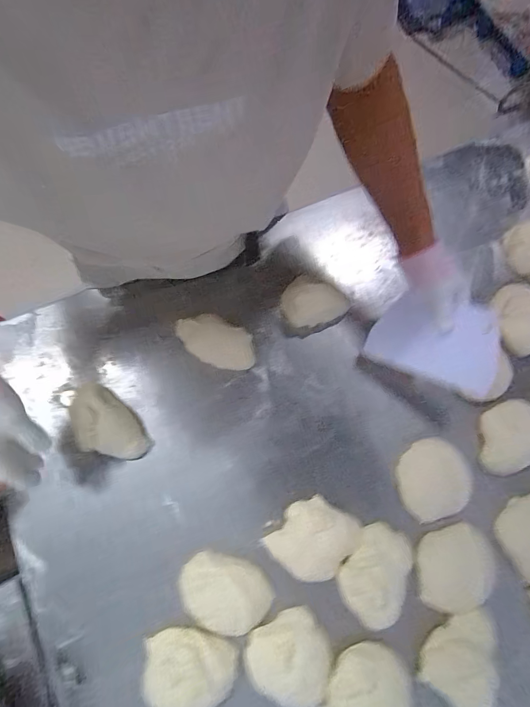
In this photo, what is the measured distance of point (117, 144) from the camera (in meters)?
0.254

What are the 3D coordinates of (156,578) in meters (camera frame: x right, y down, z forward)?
(-0.162, 0.336, 0.518)

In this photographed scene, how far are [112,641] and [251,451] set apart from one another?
325 mm

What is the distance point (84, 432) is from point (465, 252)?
77.1cm

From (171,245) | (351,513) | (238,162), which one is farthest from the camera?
(351,513)

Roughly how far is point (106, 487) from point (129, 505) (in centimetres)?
4.8

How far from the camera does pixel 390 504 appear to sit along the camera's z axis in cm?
55.6

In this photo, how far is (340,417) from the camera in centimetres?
60.3

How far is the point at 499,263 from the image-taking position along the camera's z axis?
683 millimetres

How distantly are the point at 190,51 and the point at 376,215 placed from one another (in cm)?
53.9

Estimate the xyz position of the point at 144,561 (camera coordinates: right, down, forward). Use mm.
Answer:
(-184, 316, 528)

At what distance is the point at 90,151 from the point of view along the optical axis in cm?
25.2

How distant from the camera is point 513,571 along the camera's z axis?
54.2cm

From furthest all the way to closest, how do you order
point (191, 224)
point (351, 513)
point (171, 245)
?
point (351, 513) > point (171, 245) > point (191, 224)

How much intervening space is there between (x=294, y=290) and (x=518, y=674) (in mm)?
676

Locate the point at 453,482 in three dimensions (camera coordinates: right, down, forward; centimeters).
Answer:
(30.3, 20.8, 55.2)

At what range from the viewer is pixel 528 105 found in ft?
5.881

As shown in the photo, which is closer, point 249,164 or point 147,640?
point 249,164

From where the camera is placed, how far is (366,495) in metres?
0.560

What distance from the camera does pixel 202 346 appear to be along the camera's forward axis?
59.4 cm

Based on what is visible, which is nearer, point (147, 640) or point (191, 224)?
point (191, 224)

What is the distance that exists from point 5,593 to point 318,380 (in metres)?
0.574

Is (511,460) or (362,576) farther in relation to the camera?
(511,460)
